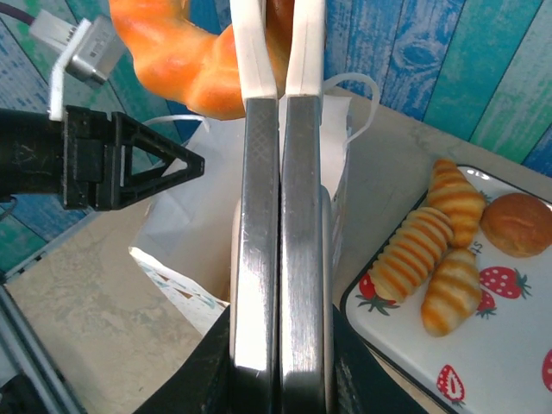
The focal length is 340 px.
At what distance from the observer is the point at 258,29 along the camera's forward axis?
0.292ft

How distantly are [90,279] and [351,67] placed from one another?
63.3 cm

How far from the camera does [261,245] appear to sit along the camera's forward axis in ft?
0.23

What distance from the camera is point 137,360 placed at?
44.3cm

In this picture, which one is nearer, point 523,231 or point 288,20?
point 288,20

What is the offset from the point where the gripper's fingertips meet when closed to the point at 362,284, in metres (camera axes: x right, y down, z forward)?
(0.118, 0.076, 0.370)

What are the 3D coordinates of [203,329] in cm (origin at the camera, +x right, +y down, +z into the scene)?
(-7.4, 12.8, 34.7)

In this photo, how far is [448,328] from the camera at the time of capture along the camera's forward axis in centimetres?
40.9

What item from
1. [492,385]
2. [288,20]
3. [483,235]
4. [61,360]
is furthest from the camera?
[483,235]

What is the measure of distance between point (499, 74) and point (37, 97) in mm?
700

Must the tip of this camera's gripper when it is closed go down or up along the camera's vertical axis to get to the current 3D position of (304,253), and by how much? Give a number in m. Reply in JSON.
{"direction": "up", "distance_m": 0.023}

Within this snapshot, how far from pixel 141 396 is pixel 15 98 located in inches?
17.04

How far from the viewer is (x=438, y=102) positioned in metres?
0.63

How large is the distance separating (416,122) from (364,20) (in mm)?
215

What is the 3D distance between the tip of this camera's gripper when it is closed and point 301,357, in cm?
3.0

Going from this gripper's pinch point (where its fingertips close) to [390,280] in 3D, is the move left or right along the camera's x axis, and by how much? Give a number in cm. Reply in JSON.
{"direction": "right", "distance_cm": 14.6}

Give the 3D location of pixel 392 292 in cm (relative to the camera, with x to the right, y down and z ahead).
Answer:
(15.1, 11.3, 43.5)

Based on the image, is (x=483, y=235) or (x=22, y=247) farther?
(x=22, y=247)

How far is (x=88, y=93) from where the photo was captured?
53.2cm

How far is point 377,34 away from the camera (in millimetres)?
625

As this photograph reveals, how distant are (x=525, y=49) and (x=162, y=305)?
2.109 feet

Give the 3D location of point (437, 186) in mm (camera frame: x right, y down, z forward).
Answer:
(243, -28, 506)

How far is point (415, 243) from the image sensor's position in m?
0.45

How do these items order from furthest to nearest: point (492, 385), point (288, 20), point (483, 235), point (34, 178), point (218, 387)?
point (483, 235) → point (492, 385) → point (34, 178) → point (288, 20) → point (218, 387)

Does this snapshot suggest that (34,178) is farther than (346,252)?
No

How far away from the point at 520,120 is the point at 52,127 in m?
0.65

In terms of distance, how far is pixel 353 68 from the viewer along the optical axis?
2.327ft
